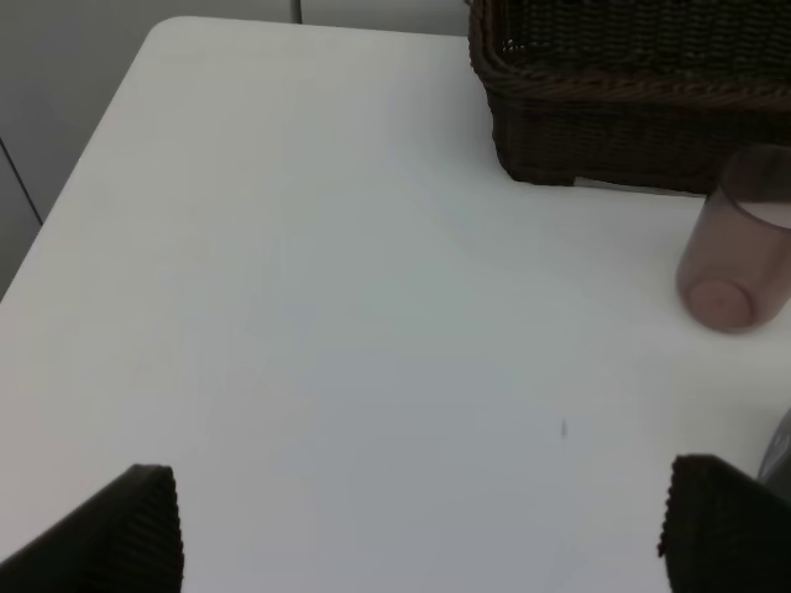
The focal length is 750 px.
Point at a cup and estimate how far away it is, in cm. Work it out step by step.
Pixel: (734, 268)
Edge pixels: (733, 156), (733, 331)
Apparent size = 331 − 156 = 175 px
Physical size ≈ 10.6 cm
Depth = focal length × physical size / apparent size = 750 × 10.6 / 175 = 45.4 cm
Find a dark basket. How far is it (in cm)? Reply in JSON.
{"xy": [616, 92], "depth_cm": 44.8}
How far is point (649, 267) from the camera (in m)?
0.492
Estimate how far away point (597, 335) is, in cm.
45.7
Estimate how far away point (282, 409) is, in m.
0.419
